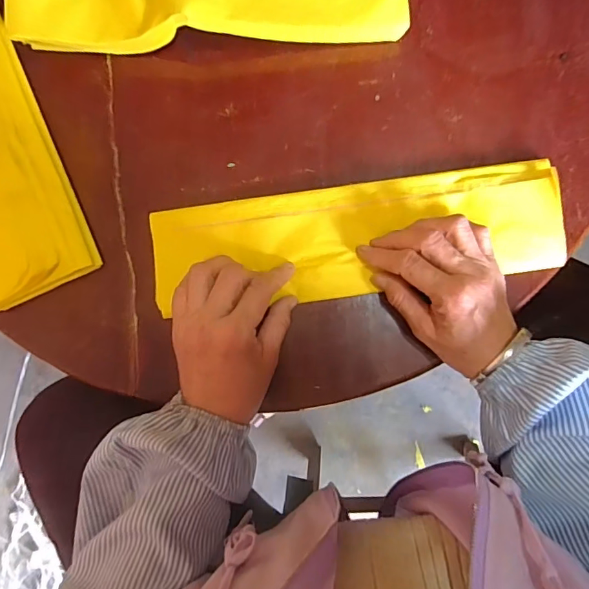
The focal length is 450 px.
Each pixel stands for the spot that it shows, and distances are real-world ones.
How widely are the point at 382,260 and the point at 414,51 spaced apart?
0.200 m

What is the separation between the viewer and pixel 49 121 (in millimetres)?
426

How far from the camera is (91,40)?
40.8 centimetres

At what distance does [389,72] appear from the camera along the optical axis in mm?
416

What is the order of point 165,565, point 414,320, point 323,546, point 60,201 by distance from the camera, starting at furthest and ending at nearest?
point 60,201, point 414,320, point 165,565, point 323,546

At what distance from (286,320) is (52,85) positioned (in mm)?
315

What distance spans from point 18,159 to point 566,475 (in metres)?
0.515

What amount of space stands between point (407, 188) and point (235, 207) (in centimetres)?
15.4

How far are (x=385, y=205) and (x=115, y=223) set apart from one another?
24.8 cm

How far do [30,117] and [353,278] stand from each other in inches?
13.10

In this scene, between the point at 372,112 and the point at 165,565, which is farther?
the point at 372,112

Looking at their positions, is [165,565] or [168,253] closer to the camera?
[165,565]

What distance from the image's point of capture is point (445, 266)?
1.168ft

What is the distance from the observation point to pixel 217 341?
1.098ft

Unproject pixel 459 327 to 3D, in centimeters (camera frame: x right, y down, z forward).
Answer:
(12.8, 2.6, 35.1)

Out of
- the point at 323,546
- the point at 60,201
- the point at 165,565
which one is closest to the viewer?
the point at 323,546

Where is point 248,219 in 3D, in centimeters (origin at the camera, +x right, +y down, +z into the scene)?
(-4.1, -6.6, 40.4)

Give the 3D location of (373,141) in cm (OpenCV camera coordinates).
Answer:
(7.2, -13.9, 41.5)

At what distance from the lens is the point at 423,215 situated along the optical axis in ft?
1.303

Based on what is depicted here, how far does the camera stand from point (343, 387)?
406 mm

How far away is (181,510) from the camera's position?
333 millimetres

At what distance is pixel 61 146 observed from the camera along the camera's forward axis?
424 millimetres
